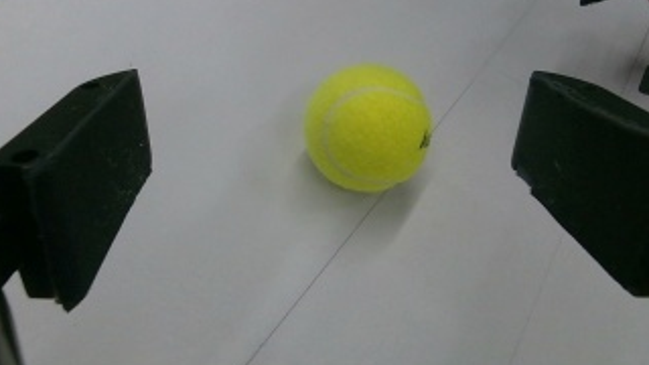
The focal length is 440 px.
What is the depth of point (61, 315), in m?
0.188
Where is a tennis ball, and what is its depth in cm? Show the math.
Position in the image: (368, 122)
Opposite edges: (368, 65), (368, 191)
Apparent span = 191 - 65 = 126 px
Actual span ≈ 6.3 cm
Depth = focal length × actual span / apparent span = 440 × 6.3 / 126 = 22.0 cm
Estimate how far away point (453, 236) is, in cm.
23.9
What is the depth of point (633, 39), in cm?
38.1
